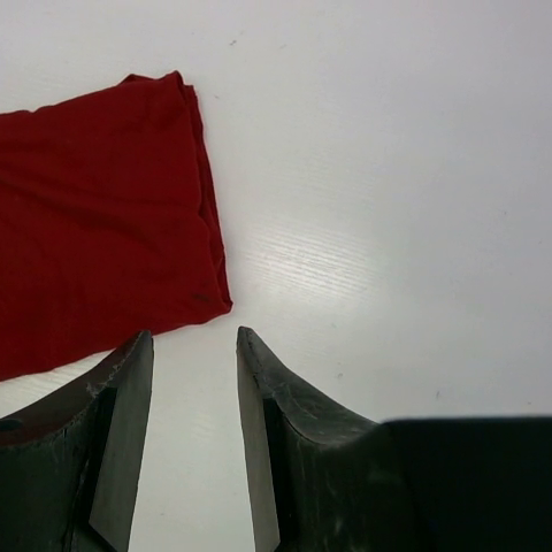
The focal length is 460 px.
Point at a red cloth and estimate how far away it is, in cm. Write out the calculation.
Location: (78, 201)
Edge pixels: (37, 111), (93, 352)
Size in the image = sqrt((93 - 37)^2 + (352 - 111)^2) = 247 px
Real size: about 20.6 cm
Depth = focal length * real size / size in the image = 460 * 20.6 / 247 = 38.4 cm
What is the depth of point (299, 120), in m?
0.405
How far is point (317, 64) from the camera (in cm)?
40.5
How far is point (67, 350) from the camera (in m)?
0.382
